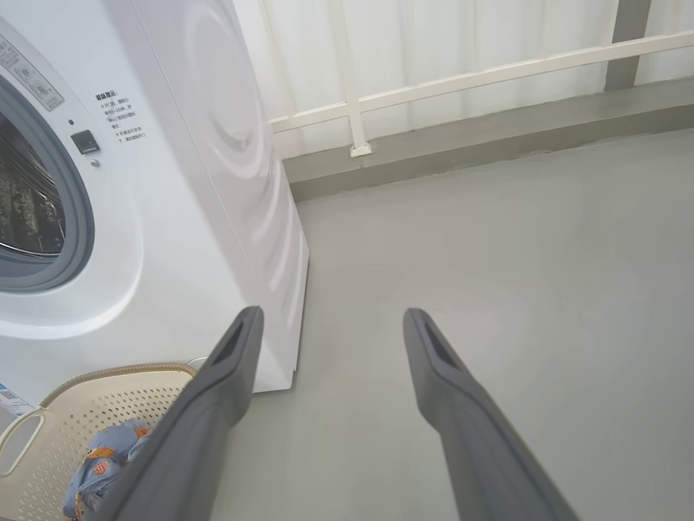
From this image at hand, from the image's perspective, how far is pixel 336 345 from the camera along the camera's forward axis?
687mm

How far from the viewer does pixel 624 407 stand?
0.49 m

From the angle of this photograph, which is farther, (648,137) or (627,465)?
(648,137)

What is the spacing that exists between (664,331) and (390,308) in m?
0.45

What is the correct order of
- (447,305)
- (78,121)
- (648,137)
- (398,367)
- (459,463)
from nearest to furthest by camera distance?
(459,463) < (78,121) < (398,367) < (447,305) < (648,137)

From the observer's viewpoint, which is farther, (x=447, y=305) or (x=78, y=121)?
(x=447, y=305)

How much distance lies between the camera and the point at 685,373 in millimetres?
516

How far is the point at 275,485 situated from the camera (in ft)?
1.59

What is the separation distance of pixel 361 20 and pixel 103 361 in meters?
1.16

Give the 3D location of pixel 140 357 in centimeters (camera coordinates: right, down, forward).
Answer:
(-32.9, 15.4, 53.2)

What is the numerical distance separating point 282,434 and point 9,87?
1.821 ft

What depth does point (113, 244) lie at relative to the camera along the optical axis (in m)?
0.43

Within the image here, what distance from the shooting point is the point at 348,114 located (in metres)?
1.24

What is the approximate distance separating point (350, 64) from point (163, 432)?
4.177ft

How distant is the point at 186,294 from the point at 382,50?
41.65 inches

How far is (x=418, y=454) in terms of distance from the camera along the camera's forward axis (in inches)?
19.32

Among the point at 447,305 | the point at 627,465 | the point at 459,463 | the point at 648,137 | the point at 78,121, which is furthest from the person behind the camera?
the point at 648,137

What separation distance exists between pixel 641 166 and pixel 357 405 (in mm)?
1002

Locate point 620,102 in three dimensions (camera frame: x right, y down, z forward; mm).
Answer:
(869, -502, 1198)

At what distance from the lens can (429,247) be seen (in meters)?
0.89

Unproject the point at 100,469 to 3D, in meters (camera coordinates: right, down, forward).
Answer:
(-0.332, 0.281, 0.429)

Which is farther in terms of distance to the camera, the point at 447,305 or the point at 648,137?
the point at 648,137

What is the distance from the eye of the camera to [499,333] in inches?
25.13
